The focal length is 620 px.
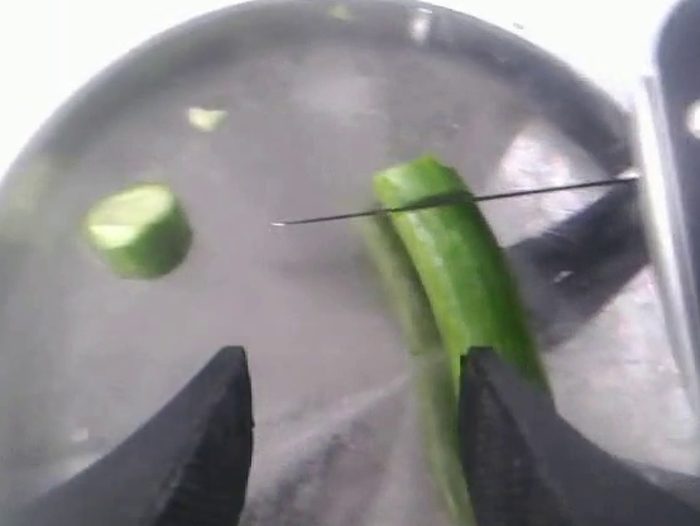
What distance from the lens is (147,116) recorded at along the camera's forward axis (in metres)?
0.19

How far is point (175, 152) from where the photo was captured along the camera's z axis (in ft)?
0.63

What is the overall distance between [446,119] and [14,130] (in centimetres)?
14.1

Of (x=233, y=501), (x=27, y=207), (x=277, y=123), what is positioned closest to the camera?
(x=233, y=501)

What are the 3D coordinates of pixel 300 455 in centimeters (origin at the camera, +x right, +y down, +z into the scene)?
(-1.4, 5.3, 17.5)

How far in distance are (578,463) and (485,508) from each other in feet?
0.13

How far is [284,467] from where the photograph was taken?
0.17 m

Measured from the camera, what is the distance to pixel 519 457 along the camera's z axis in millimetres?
98

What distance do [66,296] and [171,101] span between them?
0.07m

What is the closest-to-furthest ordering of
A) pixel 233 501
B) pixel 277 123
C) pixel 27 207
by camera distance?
pixel 233 501, pixel 27 207, pixel 277 123

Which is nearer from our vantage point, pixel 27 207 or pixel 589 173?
pixel 27 207

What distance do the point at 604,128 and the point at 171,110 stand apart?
16.4 centimetres

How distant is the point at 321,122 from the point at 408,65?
0.145 feet

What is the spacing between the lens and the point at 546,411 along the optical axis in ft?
0.31

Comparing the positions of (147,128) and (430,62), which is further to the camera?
(430,62)

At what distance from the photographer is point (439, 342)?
0.647 ft

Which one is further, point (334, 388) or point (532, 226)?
point (532, 226)

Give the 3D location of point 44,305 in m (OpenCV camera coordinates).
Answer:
(-0.082, 0.011, 0.171)

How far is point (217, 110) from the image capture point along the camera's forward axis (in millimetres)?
201

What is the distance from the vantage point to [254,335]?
0.597ft

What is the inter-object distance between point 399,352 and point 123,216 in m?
0.09

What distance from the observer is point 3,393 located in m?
0.16

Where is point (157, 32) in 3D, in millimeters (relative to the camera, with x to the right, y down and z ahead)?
(-63, -76, 202)
